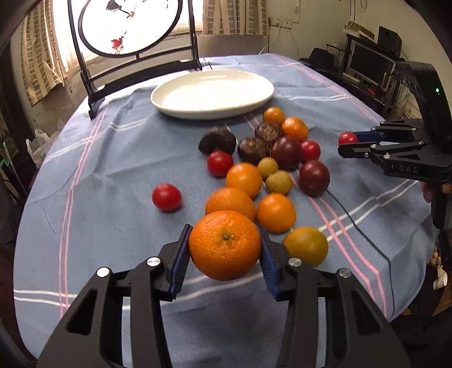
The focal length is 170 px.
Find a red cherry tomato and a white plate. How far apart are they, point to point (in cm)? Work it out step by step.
Red cherry tomato: at (167, 197), depth ≈ 16.7 cm
White plate: at (206, 95), depth ≈ 34.1 cm
Gap across the image ≈ 20.9 cm
Depth gap = 34.1 − 16.7 = 17.4 cm
Total distance = √(gap across the image² + depth gap²) = √(20.9² + 17.4²) = 27.2 cm
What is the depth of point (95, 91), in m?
0.365
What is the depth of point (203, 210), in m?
0.180
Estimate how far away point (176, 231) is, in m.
0.165
